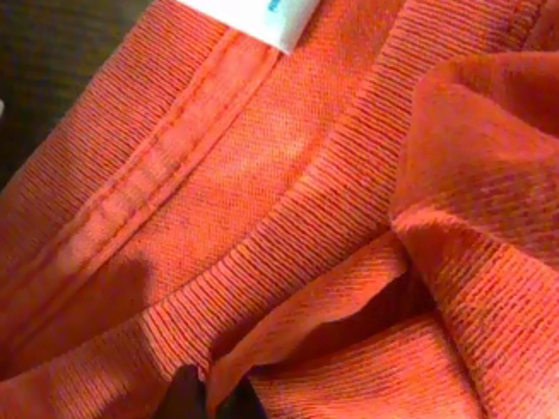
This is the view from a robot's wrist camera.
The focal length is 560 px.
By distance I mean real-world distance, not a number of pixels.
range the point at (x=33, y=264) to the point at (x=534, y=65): 8.8 centimetres
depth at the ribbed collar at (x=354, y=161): 9.1 centimetres
